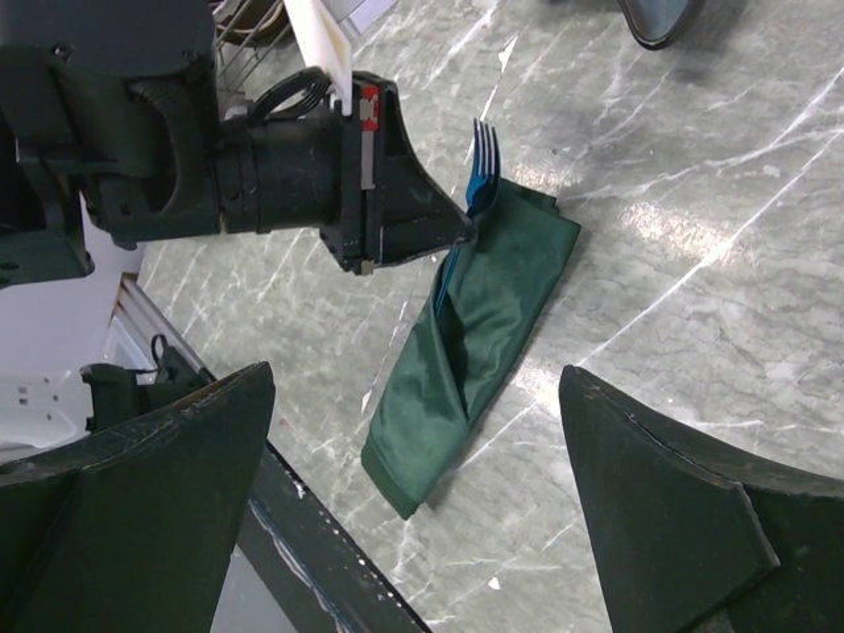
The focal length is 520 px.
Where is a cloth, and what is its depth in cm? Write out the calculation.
Pixel: (458, 356)
Endpoints: (384, 494), (541, 194)
Size in pixels = sqrt((541 - 384)**2 + (494 - 194)**2) = 339 px
True size ~ 25.5 cm
Depth = focal length * true size / size in pixels = 520 * 25.5 / 339 = 39.1 cm
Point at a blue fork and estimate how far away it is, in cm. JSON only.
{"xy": [482, 191], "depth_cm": 34.6}
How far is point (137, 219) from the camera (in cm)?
22.8
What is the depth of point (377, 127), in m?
0.25
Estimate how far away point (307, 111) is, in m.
0.26
